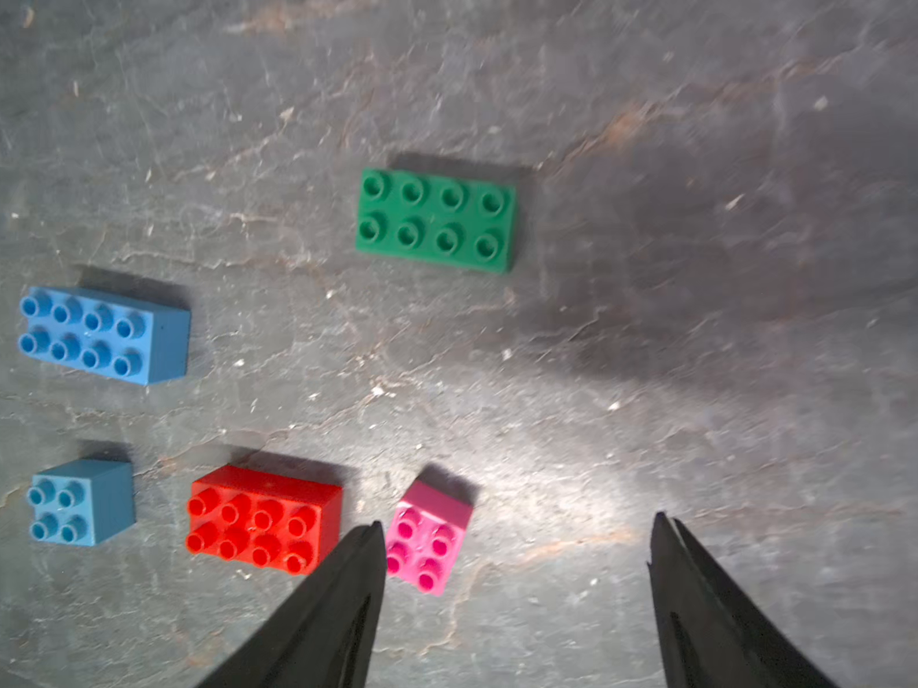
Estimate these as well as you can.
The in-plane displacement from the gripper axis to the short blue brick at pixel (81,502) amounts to 0.21m to the left and 0.06m down.
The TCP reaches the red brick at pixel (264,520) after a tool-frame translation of 0.12m to the left, 0.06m down and 0.06m forward.
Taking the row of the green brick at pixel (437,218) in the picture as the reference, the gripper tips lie below it.
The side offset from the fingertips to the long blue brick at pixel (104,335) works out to 0.19m to the left.
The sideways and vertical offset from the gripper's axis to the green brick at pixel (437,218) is 0.04m to the left and 0.06m up.
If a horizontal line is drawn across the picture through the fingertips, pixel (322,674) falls below it.
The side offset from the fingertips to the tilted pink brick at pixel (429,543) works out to 0.04m to the left.
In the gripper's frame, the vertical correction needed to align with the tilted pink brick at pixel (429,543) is 0.06m down.
